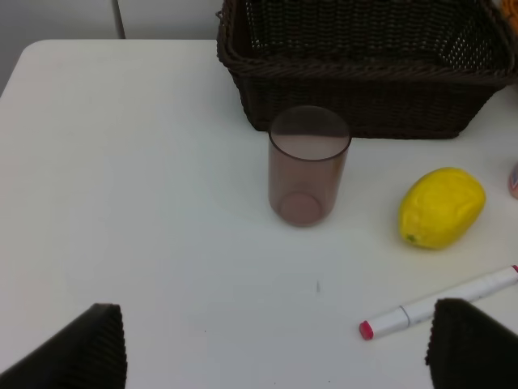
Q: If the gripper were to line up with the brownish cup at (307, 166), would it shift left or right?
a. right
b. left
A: a.
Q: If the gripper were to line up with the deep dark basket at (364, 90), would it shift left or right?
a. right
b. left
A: a.
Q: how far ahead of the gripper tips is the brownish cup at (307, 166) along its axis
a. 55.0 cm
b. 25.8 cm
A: b.
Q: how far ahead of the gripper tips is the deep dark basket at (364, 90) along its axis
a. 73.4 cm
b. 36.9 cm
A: b.
